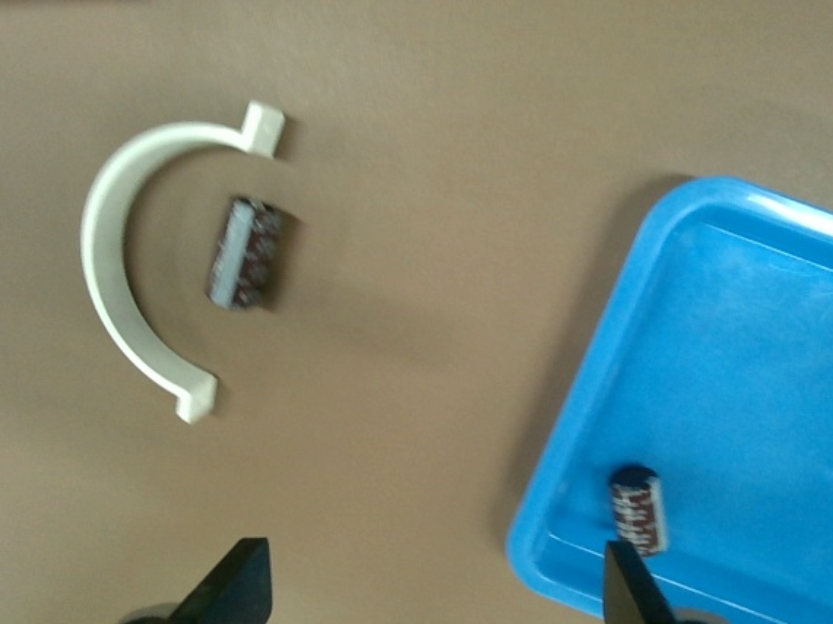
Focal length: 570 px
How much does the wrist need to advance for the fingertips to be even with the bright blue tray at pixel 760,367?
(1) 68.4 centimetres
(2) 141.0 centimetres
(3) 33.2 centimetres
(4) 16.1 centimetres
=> (4)
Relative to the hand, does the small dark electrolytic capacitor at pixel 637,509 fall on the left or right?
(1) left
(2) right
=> (2)
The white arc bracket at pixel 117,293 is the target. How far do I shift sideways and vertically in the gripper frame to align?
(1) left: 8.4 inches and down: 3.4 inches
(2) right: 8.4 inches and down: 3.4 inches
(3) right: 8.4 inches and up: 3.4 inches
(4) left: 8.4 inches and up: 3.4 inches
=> (4)
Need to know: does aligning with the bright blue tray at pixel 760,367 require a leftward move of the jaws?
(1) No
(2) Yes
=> (1)
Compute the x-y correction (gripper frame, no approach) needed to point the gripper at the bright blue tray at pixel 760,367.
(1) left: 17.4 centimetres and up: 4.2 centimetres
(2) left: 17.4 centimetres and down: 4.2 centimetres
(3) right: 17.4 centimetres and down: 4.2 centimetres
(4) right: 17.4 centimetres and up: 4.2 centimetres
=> (4)
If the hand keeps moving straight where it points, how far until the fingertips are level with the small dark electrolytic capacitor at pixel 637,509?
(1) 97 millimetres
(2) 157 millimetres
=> (2)
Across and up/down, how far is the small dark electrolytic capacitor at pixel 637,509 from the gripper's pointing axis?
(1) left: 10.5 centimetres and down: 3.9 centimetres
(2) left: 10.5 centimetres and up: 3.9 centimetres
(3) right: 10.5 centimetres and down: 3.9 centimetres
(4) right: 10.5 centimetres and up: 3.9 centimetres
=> (3)
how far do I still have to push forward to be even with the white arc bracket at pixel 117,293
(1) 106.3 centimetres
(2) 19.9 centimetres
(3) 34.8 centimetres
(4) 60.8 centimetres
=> (2)
